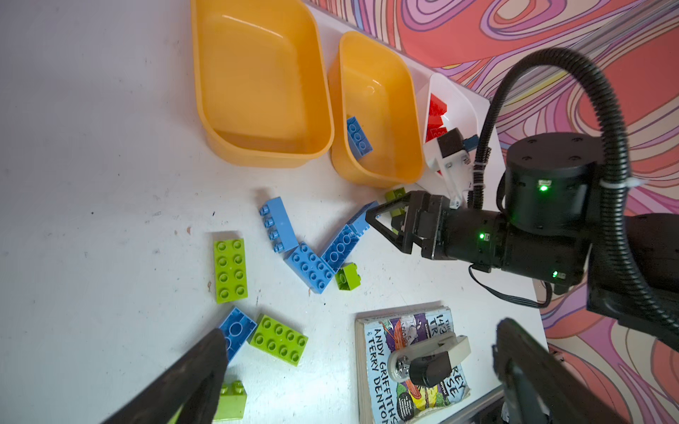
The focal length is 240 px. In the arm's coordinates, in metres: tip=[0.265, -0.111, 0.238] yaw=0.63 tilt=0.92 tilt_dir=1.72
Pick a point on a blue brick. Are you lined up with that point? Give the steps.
Blue brick: pixel (237, 327)
Spot straight below the gripper: (242, 311)
Error right in the picture ≈ -0.003 m
Error up in the picture ≈ -0.015 m
Picture right, in the arm's axes = (cos(yaw), sin(yaw)) = (cos(0.63), sin(0.63)) = (0.808, 0.589)
Picture up, in the arm's axes = (-sin(yaw), cos(yaw)) = (-0.589, 0.808)
Move = error right · picture right + error up · picture up = -0.003 · (0.808, 0.589) + (-0.015) · (-0.589, 0.808) = (0.006, -0.014) m
Target = tip + move = (0.265, -0.111) + (0.006, -0.014) = (0.271, -0.125) m
Length of the move = √(0.006² + (-0.014)²) = 0.015 m
Lined up (within 0.02 m)? 0.015 < 0.02, so yes
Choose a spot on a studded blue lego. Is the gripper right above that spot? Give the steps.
Studded blue lego: pixel (281, 234)
Spot straight below the gripper: (242, 311)
Error right in the picture ≈ 0.034 m
Error up in the picture ≈ 0.083 m
Picture right, in the arm's axes = (cos(yaw), sin(yaw)) = (cos(0.63), sin(0.63)) = (0.808, 0.589)
Picture up, in the arm's axes = (-sin(yaw), cos(yaw)) = (-0.589, 0.808)
Move = error right · picture right + error up · picture up = 0.034 · (0.808, 0.589) + 0.083 · (-0.589, 0.808) = (-0.021, 0.087) m
Target = tip + move = (0.265, -0.111) + (-0.021, 0.087) = (0.244, -0.024) m
Length of the move = √((-0.021)² + 0.087²) = 0.089 m
Lined up (within 0.02 m)? 0.089 ≥ 0.02, so no
